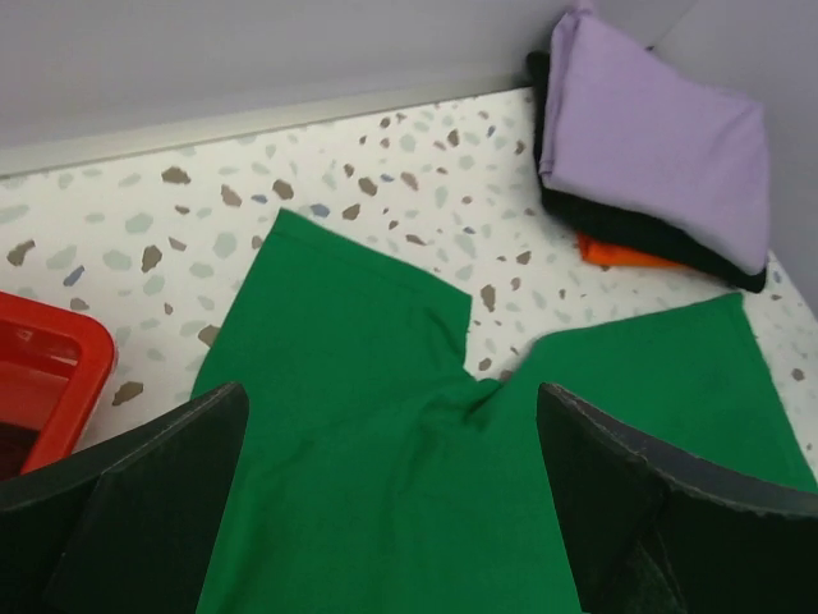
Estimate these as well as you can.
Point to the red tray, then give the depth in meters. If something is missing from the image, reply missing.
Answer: 38,370, 0.284 meters
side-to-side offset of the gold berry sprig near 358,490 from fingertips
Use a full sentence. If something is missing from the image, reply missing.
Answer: missing
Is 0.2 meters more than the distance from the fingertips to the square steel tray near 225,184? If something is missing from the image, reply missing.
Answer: missing
